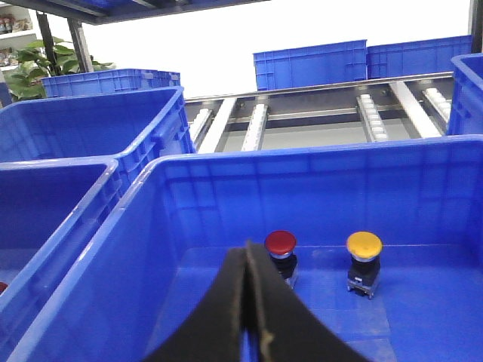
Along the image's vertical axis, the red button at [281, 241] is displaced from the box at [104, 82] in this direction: down.
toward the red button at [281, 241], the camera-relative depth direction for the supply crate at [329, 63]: closer
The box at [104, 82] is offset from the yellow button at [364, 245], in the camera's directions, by 721 millimetres left, 468 millimetres up and 1167 millimetres forward.
